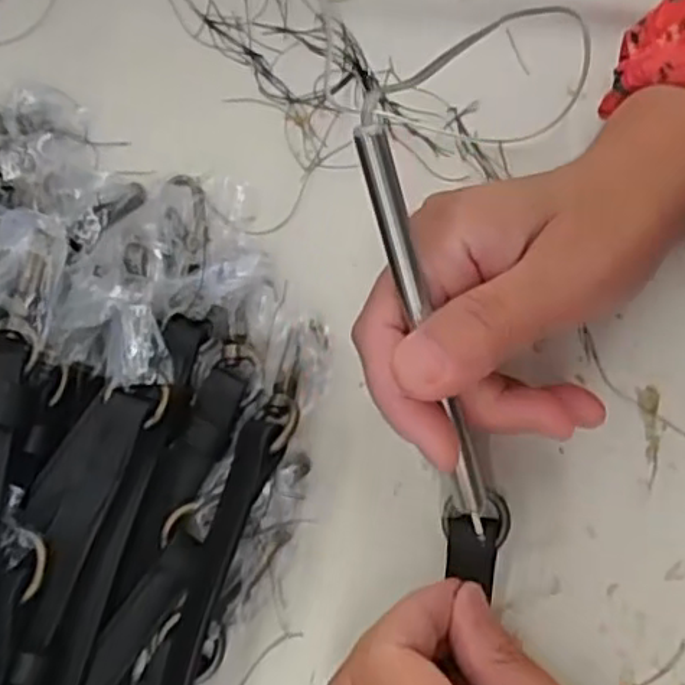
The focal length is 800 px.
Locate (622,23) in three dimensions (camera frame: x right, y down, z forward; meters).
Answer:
(0.132, -0.150, 0.359)

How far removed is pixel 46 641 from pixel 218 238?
0.503 feet

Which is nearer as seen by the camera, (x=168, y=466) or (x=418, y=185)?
(x=168, y=466)

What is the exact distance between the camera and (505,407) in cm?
24.5

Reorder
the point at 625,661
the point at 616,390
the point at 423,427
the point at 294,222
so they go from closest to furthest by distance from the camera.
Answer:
the point at 423,427 < the point at 625,661 < the point at 616,390 < the point at 294,222

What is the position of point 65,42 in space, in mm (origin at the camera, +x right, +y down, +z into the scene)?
(-134, -145, 381)

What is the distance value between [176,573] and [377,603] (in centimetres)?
6.9

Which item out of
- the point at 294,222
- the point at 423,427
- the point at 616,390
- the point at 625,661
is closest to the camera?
the point at 423,427

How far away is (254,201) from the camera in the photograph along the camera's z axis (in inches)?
13.59

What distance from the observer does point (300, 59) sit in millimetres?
368

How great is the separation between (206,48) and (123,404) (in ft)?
0.61

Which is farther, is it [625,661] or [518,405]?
[625,661]

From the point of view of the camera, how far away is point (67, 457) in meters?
0.28

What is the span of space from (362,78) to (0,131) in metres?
0.16

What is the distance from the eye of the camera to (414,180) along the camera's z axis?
34.5 centimetres

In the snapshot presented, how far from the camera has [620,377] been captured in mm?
302

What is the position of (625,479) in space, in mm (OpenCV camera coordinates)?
(102, 49, 290)

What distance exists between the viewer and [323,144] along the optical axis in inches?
13.87

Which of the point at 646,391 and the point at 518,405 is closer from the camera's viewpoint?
the point at 518,405

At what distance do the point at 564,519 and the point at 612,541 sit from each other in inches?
0.68

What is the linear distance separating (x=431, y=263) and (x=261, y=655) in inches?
5.72

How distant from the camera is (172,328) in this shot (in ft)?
0.99

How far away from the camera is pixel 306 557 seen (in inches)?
11.55
